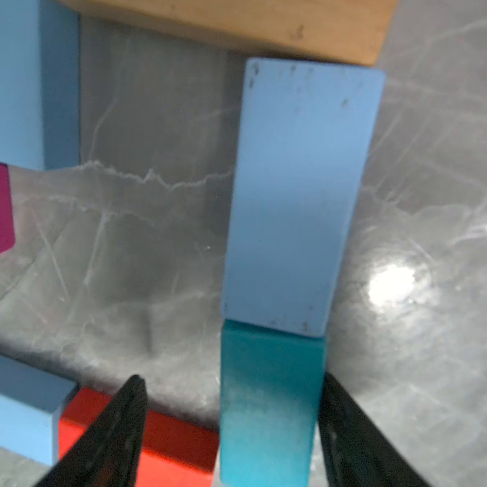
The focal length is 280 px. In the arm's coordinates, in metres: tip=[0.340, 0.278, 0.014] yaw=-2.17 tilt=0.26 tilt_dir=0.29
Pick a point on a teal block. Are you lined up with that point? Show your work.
Teal block: pixel (272, 363)
Spot straight below the gripper: (217, 393)
Offset right in the image ≈ 0.018 m
Offset up in the image ≈ 0.022 m
Image right, in the arm's axes = (cos(yaw), sin(yaw)) = (cos(-2.17), sin(-2.17)) = (-0.564, -0.826)
Image up, in the arm's axes = (-sin(yaw), cos(yaw)) = (0.826, -0.564)
Move = offset right × image right + offset up × image up = 0.018 × (-0.564, -0.826) + 0.022 × (0.826, -0.564) = (0.008, -0.027) m
New position = tip + move = (0.340, 0.278) + (0.008, -0.027) = (0.348, 0.251) m
Length of the move = √(0.008² + (-0.027)²) = 0.028 m
Lined up (within 0.02 m)? 0.028 ≥ 0.02, so no
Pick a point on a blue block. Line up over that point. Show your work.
Blue block: pixel (308, 108)
Spot straight below the gripper: (217, 393)
Offset right in the image ≈ 0.021 m
Offset up in the image ≈ 0.082 m
Image right, in the arm's axes = (cos(yaw), sin(yaw)) = (cos(-2.17), sin(-2.17)) = (-0.564, -0.826)
Image up, in the arm's axes = (-sin(yaw), cos(yaw)) = (0.826, -0.564)
Move = offset right × image right + offset up × image up = 0.021 × (-0.564, -0.826) + 0.082 × (0.826, -0.564) = (0.056, -0.064) m
New position = tip + move = (0.340, 0.278) + (0.056, -0.064) = (0.396, 0.214) m
Length of the move = √(0.056² + (-0.064)²) = 0.085 m
Lined up before the move (within 0.02 m)? 0.085 ≥ 0.02, so no
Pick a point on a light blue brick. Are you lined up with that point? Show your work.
Light blue brick: pixel (9, 39)
Spot straight below the gripper: (217, 393)
Offset right in the image ≈ -0.049 m
Offset up in the image ≈ 0.098 m
Image right, in the arm's axes = (cos(yaw), sin(yaw)) = (cos(-2.17), sin(-2.17)) = (-0.564, -0.826)
Image up, in the arm's axes = (-sin(yaw), cos(yaw)) = (0.826, -0.564)
Move = offset right × image right + offset up × image up = -0.049 × (-0.564, -0.826) + 0.098 × (0.826, -0.564) = (0.109, -0.015) m
New position = tip + move = (0.340, 0.278) + (0.109, -0.015) = (0.449, 0.263) m
Length of the move = √(0.109² + (-0.015)²) = 0.110 m
Lined up (within 0.02 m)? 0.110 ≥ 0.02, so no
